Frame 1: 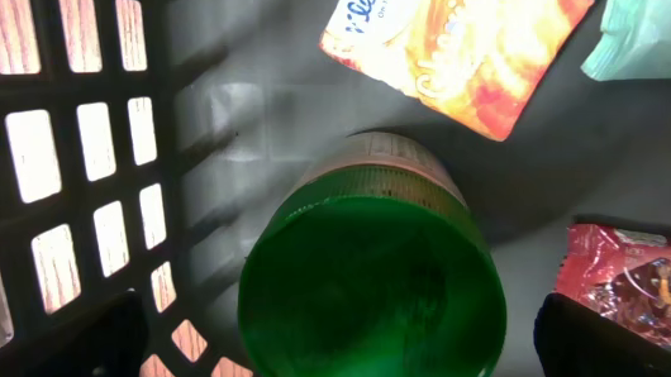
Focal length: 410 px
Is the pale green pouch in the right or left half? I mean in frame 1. right
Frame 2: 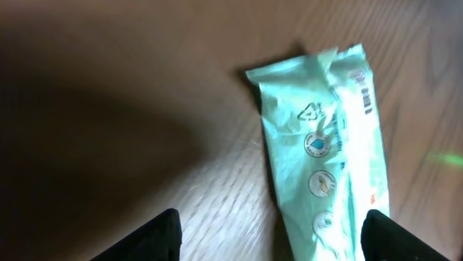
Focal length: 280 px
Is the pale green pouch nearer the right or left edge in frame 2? right
